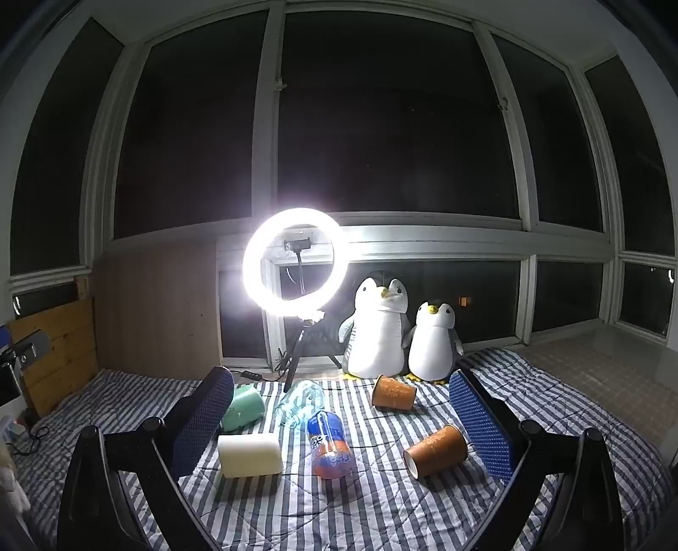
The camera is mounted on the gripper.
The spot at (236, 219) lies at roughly 69.6 centimetres from the camera.
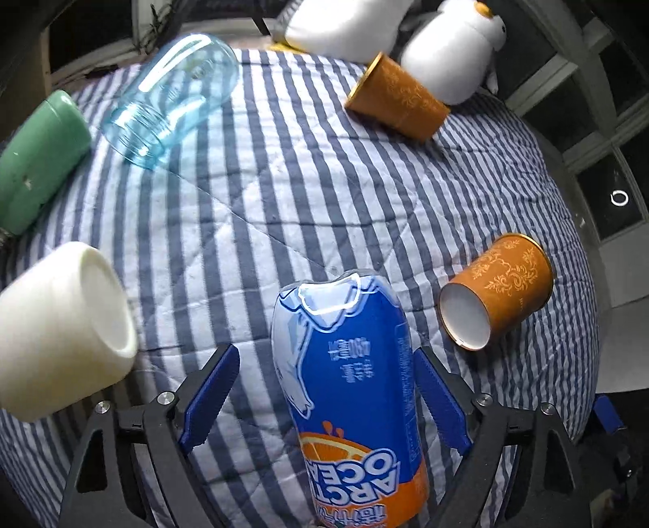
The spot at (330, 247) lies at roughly 16.5 centimetres from the camera.
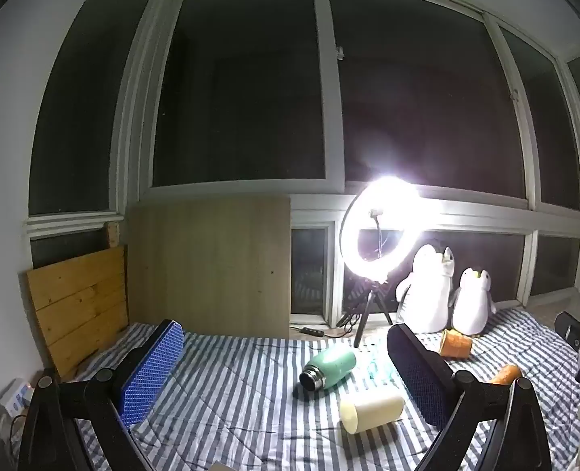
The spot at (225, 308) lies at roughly 68.5 centimetres from the camera.
